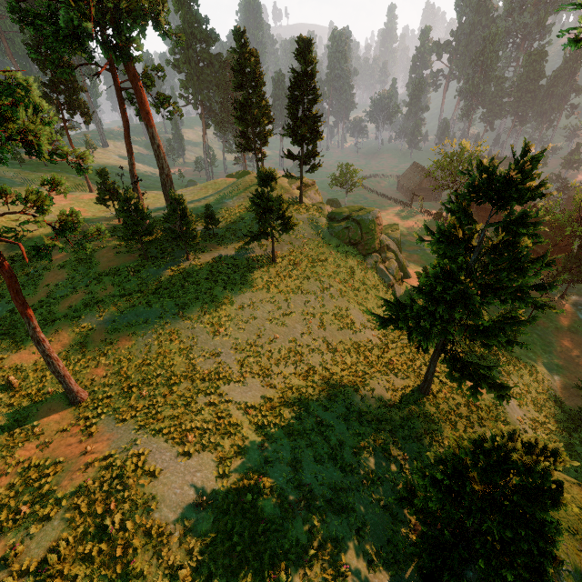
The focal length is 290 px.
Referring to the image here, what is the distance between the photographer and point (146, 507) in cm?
1026

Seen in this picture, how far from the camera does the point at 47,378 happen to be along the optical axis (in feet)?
59.7

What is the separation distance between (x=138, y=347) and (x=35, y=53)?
72.5ft

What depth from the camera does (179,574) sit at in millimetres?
8820

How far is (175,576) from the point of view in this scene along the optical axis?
898cm

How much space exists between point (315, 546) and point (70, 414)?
14631 mm

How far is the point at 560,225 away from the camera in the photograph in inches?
1640

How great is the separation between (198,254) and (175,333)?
978cm

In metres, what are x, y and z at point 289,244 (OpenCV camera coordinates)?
(-0.14, -4.96, 30.81)

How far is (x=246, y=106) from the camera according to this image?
115ft

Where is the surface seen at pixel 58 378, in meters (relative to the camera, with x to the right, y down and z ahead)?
(-12.63, 4.77, 15.82)

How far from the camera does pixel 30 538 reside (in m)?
9.49

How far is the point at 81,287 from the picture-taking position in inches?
931

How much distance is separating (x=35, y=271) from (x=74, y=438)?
19.4 metres

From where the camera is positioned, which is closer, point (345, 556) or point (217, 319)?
point (345, 556)

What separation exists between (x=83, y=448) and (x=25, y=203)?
11222 mm

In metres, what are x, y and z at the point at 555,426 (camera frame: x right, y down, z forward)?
(22.04, 11.27, 24.28)

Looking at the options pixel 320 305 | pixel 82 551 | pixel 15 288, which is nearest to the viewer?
pixel 82 551

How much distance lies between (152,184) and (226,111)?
26.6 metres

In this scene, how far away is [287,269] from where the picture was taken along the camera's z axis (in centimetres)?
2828

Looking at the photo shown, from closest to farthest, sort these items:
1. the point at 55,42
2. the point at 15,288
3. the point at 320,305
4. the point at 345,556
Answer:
the point at 345,556 < the point at 15,288 < the point at 55,42 < the point at 320,305

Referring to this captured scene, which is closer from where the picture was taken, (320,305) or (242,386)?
(242,386)

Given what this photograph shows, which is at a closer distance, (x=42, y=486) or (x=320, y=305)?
(x=42, y=486)
